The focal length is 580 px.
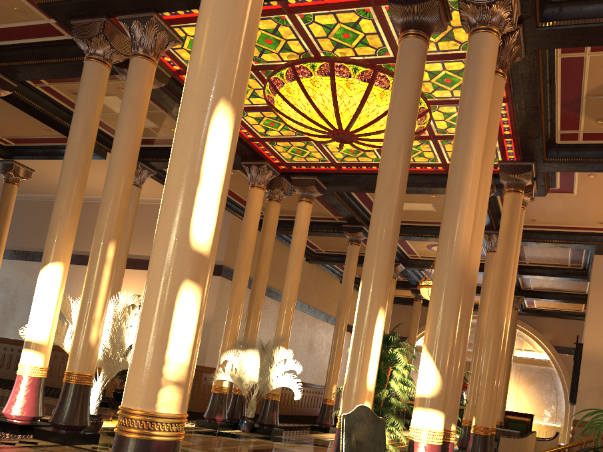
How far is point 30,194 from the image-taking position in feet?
70.6

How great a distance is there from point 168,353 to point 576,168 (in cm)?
973

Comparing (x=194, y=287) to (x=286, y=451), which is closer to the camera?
(x=194, y=287)

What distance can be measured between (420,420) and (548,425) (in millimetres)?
21830

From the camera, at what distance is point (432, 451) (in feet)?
18.2

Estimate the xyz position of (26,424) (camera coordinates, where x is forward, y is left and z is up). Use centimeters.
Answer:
(778, 363, -264)

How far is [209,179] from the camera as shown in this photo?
341 cm

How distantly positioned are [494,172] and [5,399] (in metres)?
11.3

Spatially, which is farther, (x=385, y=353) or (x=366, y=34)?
(x=366, y=34)

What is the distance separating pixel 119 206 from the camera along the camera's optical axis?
8379 mm

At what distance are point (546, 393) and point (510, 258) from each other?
17.1 metres

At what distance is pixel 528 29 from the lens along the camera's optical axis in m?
7.50

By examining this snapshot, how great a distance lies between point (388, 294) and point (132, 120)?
4525mm

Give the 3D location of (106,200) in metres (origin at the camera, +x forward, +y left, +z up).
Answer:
(8.35, 2.61, 0.30)

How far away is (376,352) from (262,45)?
18.0 ft

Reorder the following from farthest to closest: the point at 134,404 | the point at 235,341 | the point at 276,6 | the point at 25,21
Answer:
the point at 235,341 → the point at 25,21 → the point at 276,6 → the point at 134,404

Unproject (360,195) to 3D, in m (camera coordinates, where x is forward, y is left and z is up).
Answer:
(15.23, -1.50, 0.77)

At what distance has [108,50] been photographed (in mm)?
9337

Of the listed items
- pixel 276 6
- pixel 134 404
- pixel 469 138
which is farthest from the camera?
pixel 276 6

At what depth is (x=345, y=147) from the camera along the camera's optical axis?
37.3ft

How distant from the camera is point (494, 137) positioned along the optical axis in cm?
730

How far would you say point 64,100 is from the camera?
1306 centimetres

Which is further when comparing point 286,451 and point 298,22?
point 286,451
